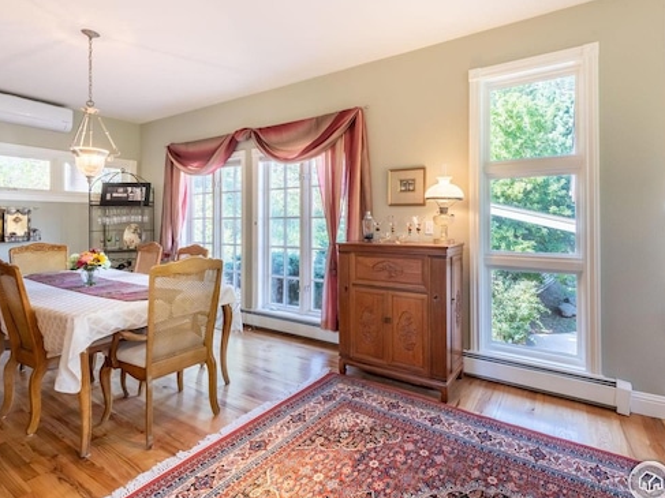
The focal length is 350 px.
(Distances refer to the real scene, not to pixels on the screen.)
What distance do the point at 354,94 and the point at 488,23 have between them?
50.5 inches

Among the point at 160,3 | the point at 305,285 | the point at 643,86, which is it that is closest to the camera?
the point at 643,86

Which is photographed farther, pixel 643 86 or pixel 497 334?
pixel 497 334

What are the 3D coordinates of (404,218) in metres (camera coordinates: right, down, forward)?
(0.67, -0.28, 3.11)

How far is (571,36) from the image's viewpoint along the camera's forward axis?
7.54ft

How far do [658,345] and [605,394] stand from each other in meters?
0.46

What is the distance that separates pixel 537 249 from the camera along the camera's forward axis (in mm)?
2563

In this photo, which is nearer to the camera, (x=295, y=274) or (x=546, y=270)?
(x=546, y=270)

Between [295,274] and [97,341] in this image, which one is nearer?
[97,341]

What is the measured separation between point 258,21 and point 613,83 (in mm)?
2560

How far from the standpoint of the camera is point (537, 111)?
2.52 meters

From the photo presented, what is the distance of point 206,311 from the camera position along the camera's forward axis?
2.34 metres

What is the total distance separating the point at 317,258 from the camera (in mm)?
3861

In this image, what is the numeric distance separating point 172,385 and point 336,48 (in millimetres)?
3088

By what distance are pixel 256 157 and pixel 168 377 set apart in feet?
8.16

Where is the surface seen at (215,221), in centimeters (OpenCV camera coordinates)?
(-150, -37, 470)

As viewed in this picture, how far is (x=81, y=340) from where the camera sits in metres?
1.93

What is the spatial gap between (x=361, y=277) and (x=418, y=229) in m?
0.68

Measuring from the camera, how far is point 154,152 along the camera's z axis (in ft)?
17.5

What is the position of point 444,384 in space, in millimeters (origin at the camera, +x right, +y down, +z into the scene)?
(780, 926, 2387)

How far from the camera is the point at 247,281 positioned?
436cm

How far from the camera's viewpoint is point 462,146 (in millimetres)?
2780

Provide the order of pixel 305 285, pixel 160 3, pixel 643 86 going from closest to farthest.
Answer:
pixel 643 86
pixel 160 3
pixel 305 285
